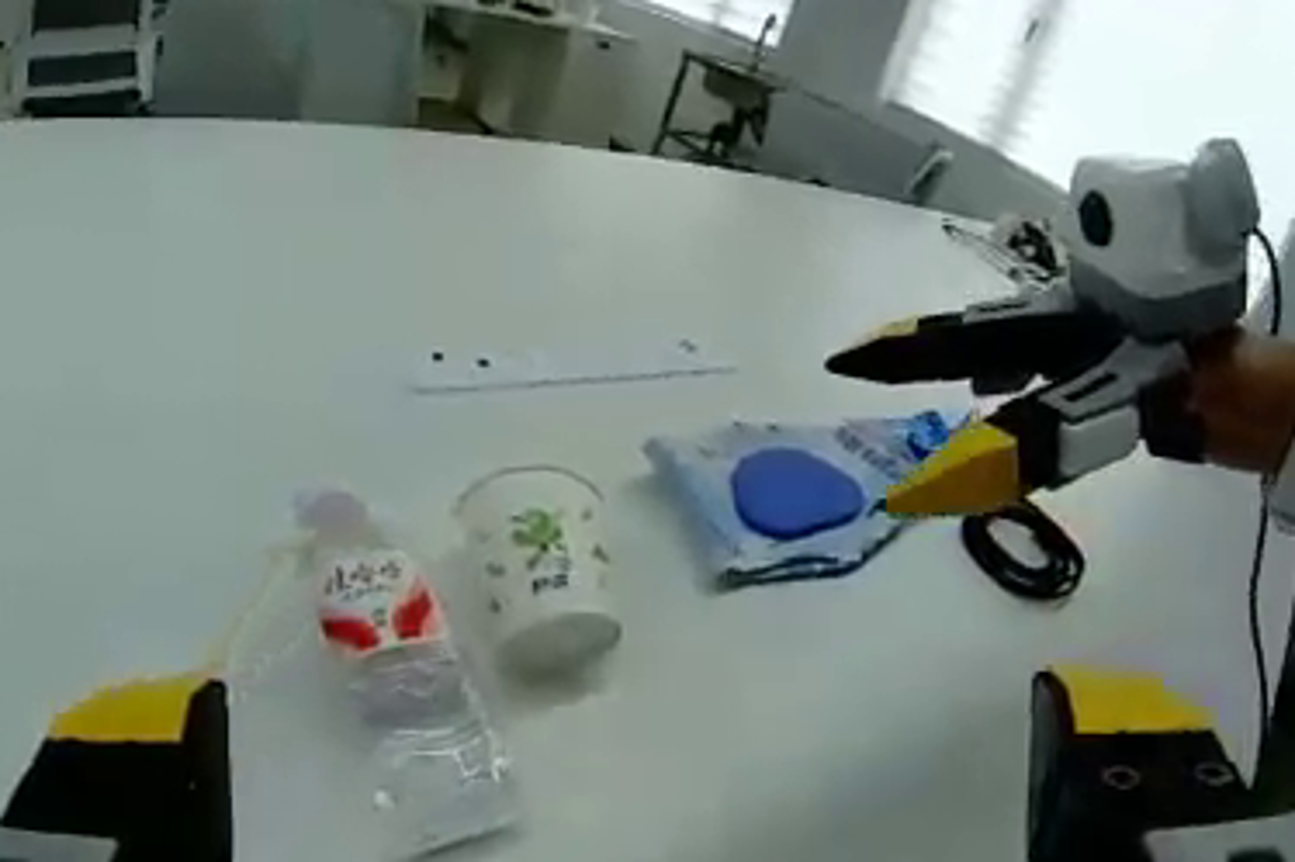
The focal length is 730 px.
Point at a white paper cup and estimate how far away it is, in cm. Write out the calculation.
Pixel: (528, 521)
Endpoints: (520, 470), (570, 671)
Apparent size = sqrt((570 - 520)**2 + (671 - 470)**2) = 207 px
Real size ~ 9.7 cm
Depth = focal length * real size / apparent size = 730 * 9.7 / 207 = 34.2 cm
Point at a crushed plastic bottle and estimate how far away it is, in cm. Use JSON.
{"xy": [438, 752], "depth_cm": 21.8}
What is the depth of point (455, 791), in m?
0.218
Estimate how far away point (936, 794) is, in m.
0.305
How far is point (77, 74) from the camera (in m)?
1.609
